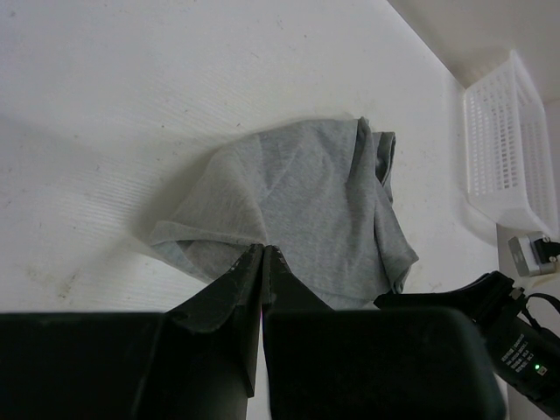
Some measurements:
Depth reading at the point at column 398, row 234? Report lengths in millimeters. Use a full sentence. The distance from the camera to the point at column 398, row 234 comes out to 439mm.
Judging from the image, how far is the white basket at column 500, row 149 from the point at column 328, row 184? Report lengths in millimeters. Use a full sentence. The segment joining the white basket at column 500, row 149 and the point at column 328, row 184 has a length of 444mm.
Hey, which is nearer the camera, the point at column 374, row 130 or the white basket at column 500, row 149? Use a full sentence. Of the point at column 374, row 130 and the white basket at column 500, row 149, the shallower in depth is the point at column 374, row 130.
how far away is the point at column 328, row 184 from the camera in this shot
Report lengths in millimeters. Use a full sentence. The range from the camera to the point at column 328, row 184 is 397mm.
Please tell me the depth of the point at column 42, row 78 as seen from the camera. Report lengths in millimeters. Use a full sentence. The estimated depth of the point at column 42, row 78 from the camera is 232mm.
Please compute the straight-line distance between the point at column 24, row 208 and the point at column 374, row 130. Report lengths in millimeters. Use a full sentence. The segment joining the point at column 24, row 208 and the point at column 374, row 130 has a length of 426mm.
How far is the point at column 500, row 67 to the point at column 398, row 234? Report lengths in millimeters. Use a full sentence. The point at column 500, row 67 and the point at column 398, row 234 are 500mm apart.
